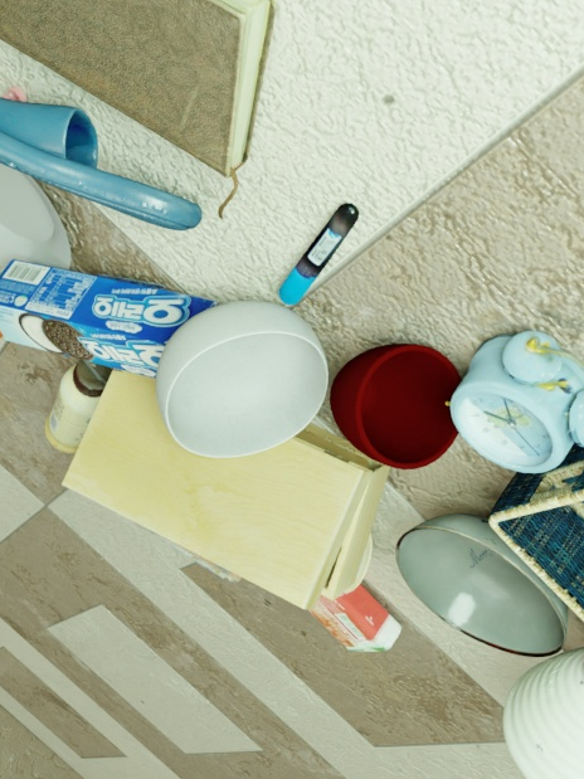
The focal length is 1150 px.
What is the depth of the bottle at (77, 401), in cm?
116.9
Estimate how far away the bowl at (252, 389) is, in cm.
89.2
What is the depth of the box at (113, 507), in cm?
125.3
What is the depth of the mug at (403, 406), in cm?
83.9
